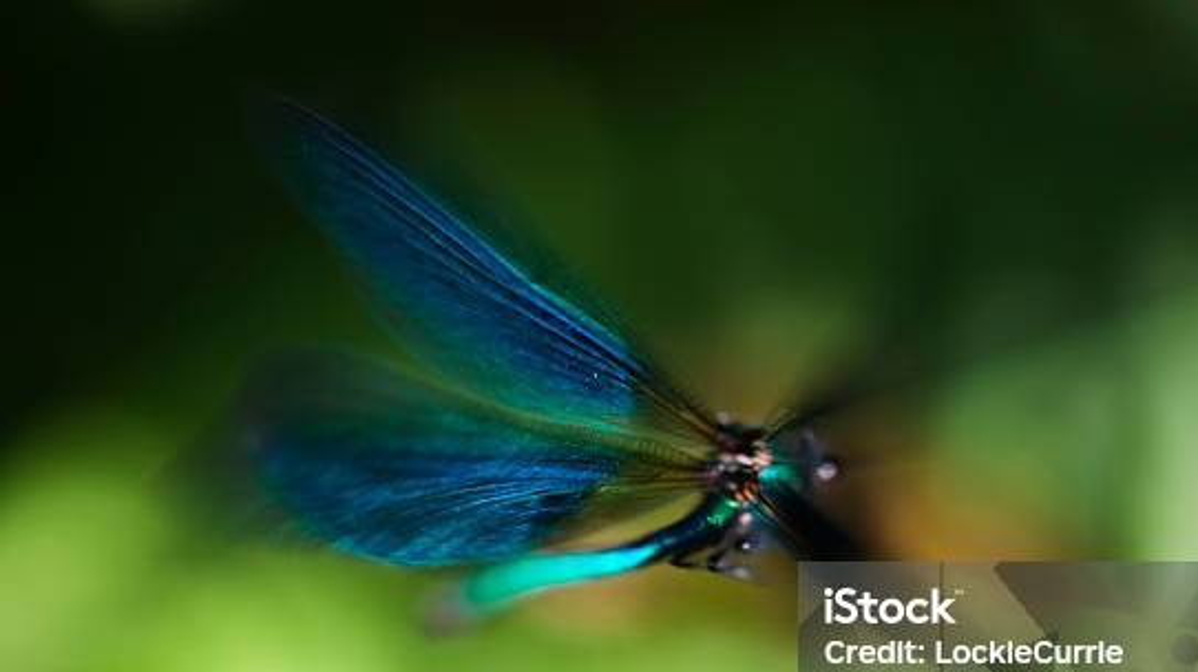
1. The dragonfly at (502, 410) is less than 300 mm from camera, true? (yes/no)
yes
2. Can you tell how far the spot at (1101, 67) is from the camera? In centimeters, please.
Its depth is about 13.3 cm.
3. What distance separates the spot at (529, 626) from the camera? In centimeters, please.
13.1 cm, roughly.
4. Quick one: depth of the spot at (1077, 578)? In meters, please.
Roughly 0.130 m from the viewpoint.
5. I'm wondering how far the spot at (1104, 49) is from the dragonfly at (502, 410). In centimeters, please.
About 4.3 cm, straight-line.
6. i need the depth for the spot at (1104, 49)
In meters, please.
Approximately 0.133 m.
